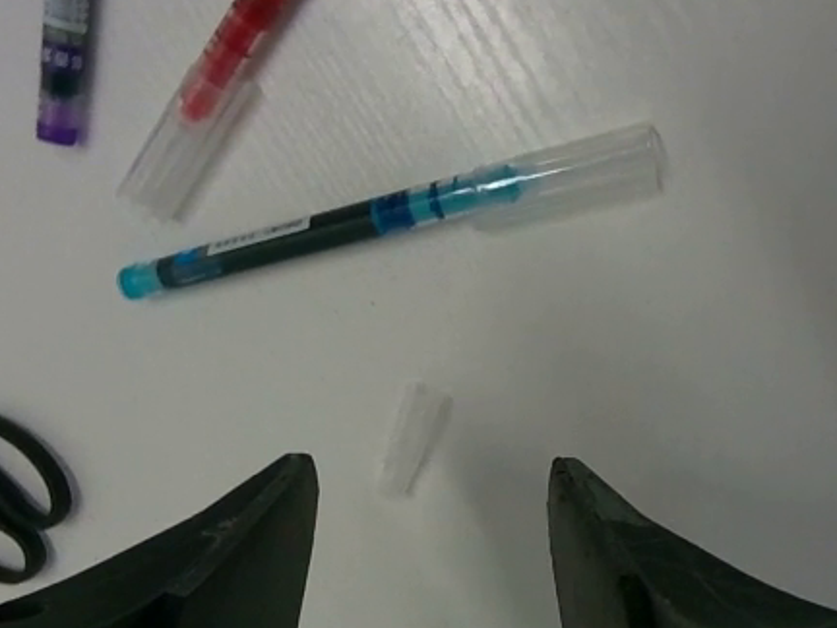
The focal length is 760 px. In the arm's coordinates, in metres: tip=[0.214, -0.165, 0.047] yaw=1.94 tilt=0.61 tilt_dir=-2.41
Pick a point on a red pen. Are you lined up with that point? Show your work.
Red pen: pixel (214, 95)
Going straight down, the gripper lands at: (483, 395)
Offset right in the picture ≈ -0.065 m
Offset up in the picture ≈ 0.074 m
Picture right, in the arm's axes = (cos(yaw), sin(yaw)) = (cos(1.94), sin(1.94)) = (-0.361, 0.933)
Picture up, in the arm's axes = (-sin(yaw), cos(yaw)) = (-0.933, -0.361)
Move = offset right · picture right + offset up · picture up = -0.065 · (-0.361, 0.933) + 0.074 · (-0.933, -0.361) = (-0.046, -0.087) m
Goal = tip + move = (0.214, -0.165) + (-0.046, -0.087) = (0.168, -0.252) m
Distance to move = √((-0.046)² + (-0.087)²) = 0.098 m
Lined up (within 0.02 m)? 0.098 ≥ 0.02, so no
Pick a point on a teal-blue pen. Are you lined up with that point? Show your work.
Teal-blue pen: pixel (615, 167)
Going straight down, the gripper lands at: (483, 395)
Offset right in the picture ≈ 0.031 m
Offset up in the picture ≈ 0.057 m
Picture right, in the arm's axes = (cos(yaw), sin(yaw)) = (cos(1.94), sin(1.94)) = (-0.361, 0.933)
Picture up, in the arm's axes = (-sin(yaw), cos(yaw)) = (-0.933, -0.361)
Move = offset right · picture right + offset up · picture up = 0.031 · (-0.361, 0.933) + 0.057 · (-0.933, -0.361) = (-0.064, 0.008) m
Goal = tip + move = (0.214, -0.165) + (-0.064, 0.008) = (0.150, -0.157) m
Distance to move = √((-0.064)² + 0.008²) = 0.064 m
Lined up (within 0.02 m)? 0.064 ≥ 0.02, so no
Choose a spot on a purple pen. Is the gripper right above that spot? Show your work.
Purple pen: pixel (72, 90)
Going straight down, the gripper lands at: (483, 395)
Offset right in the picture ≈ -0.104 m
Offset up in the picture ≈ 0.077 m
Picture right, in the arm's axes = (cos(yaw), sin(yaw)) = (cos(1.94), sin(1.94)) = (-0.361, 0.933)
Picture up, in the arm's axes = (-sin(yaw), cos(yaw)) = (-0.933, -0.361)
Move = offset right · picture right + offset up · picture up = -0.104 · (-0.361, 0.933) + 0.077 · (-0.933, -0.361) = (-0.034, -0.125) m
Goal = tip + move = (0.214, -0.165) + (-0.034, -0.125) = (0.180, -0.290) m
Distance to move = √((-0.034)² + (-0.125)²) = 0.130 m
Lined up (within 0.02 m)? 0.130 ≥ 0.02, so no
